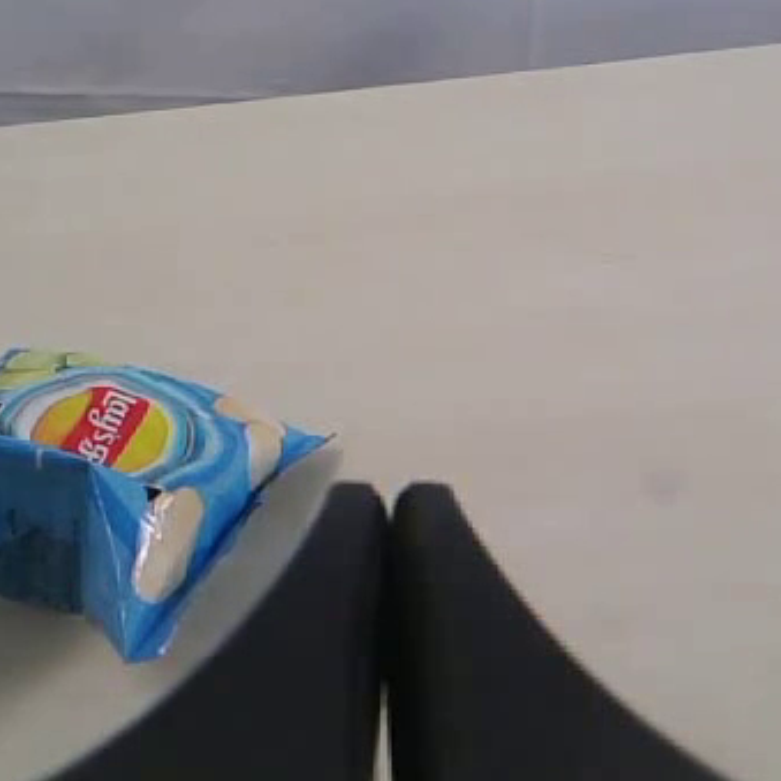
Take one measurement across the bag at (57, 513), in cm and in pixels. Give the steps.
Physical size ≈ 7.3 cm
Edges: (29, 602), (105, 367)
Size in pixels = sqrt((105 - 29)^2 + (602 - 367)^2) = 247 px
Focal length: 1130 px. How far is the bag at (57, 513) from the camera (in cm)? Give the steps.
Depth = focal length * physical size / size in pixels = 1130 * 7.3 / 247 = 33.4 cm
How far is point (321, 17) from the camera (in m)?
0.930
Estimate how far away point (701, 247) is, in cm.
49.7
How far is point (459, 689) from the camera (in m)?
0.077
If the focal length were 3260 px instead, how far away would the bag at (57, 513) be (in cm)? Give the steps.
Depth = focal length * physical size / size in pixels = 3260 * 7.3 / 247 = 96.3 cm
